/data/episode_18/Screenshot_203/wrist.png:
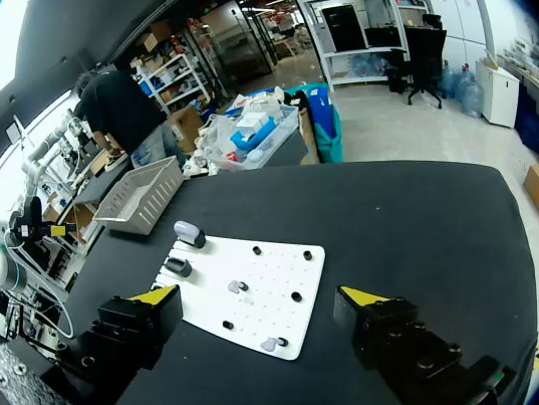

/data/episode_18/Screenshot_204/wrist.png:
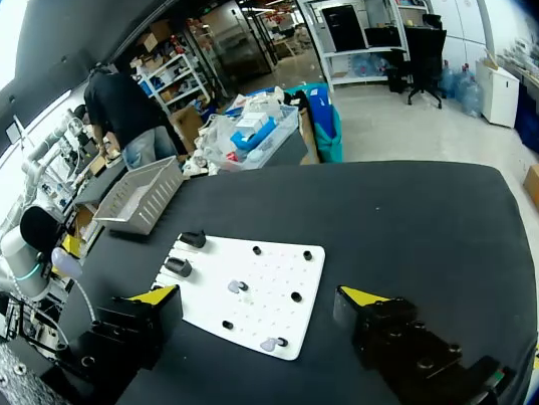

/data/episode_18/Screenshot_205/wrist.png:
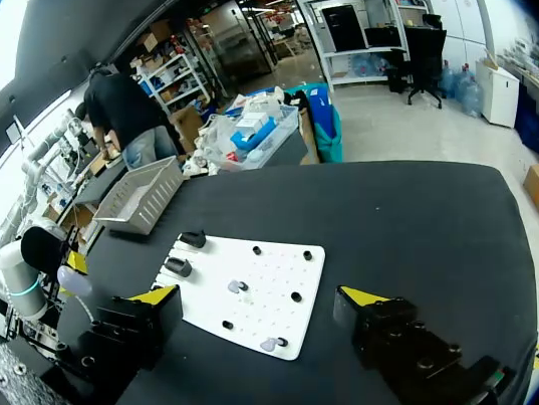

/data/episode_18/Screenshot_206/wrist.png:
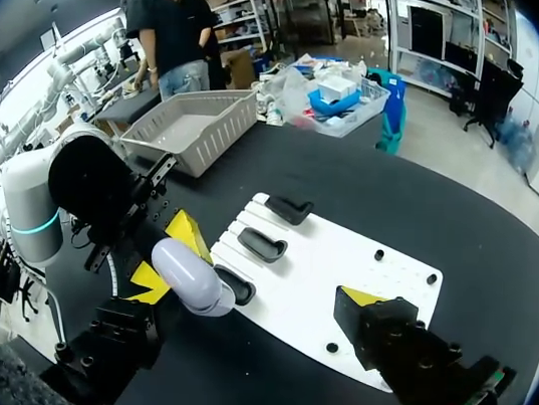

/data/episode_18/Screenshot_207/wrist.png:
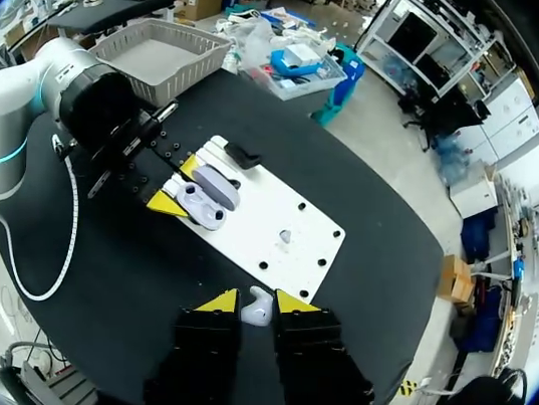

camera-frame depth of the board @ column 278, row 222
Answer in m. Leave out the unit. 0.34
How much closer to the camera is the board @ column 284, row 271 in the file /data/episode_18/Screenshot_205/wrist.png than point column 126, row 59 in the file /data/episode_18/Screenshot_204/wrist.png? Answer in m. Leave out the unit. 2.63
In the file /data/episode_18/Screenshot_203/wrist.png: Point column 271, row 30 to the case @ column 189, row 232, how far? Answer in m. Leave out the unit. 5.90
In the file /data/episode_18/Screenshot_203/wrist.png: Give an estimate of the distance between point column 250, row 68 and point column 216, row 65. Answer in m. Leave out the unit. 1.60
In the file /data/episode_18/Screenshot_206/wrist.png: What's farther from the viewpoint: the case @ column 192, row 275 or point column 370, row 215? point column 370, row 215
